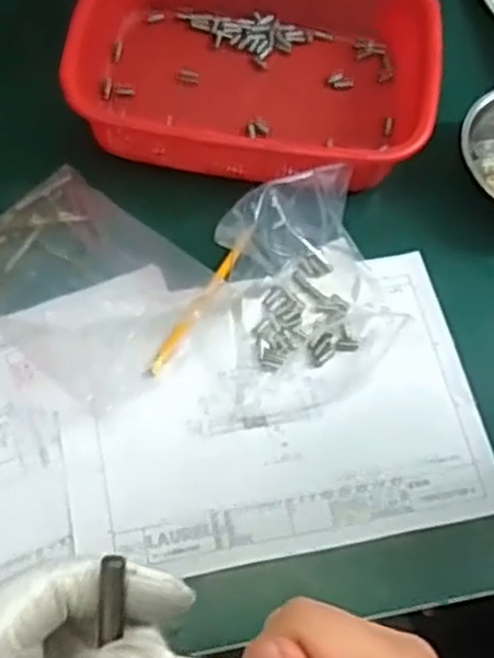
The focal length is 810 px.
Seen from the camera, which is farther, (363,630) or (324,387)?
(324,387)

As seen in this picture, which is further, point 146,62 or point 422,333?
point 146,62

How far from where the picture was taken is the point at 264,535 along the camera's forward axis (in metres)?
0.54

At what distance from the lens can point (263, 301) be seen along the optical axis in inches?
23.66

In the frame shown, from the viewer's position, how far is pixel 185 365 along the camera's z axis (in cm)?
58.1

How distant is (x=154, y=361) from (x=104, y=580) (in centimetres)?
33.1

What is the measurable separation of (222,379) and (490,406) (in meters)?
0.20

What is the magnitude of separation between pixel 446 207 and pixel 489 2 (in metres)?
0.21

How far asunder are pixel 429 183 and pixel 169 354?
268mm

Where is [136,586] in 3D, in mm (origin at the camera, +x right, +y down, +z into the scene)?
(-35, 82, 258)

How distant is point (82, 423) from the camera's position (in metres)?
0.56

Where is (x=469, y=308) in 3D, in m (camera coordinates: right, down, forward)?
(0.171, -0.016, 0.632)

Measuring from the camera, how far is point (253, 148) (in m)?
0.62

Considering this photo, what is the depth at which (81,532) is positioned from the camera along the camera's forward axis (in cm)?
53.0

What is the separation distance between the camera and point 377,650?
0.24m

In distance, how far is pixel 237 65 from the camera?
0.69 meters

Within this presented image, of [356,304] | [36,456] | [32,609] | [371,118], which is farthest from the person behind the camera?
[371,118]

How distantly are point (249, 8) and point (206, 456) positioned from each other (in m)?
0.40

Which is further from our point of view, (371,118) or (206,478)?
(371,118)

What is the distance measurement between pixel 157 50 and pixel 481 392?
393 millimetres

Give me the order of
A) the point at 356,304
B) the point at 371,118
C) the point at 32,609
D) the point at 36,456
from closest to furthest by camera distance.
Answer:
the point at 32,609
the point at 36,456
the point at 356,304
the point at 371,118

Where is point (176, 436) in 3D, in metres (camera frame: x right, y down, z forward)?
(-0.049, 0.075, 0.563)

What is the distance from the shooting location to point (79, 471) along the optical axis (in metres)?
0.55
